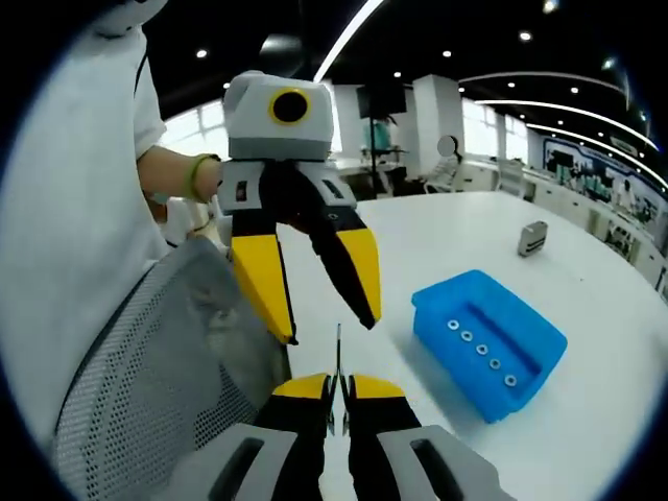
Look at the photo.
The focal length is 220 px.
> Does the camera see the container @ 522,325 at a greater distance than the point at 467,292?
Nope.
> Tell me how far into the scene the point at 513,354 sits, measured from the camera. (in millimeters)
184 mm.
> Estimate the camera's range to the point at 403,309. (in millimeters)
287 mm.
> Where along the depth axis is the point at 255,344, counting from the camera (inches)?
8.6 in.
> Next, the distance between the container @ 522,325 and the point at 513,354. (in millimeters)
36 mm.
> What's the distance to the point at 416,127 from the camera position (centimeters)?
380.1 cm.
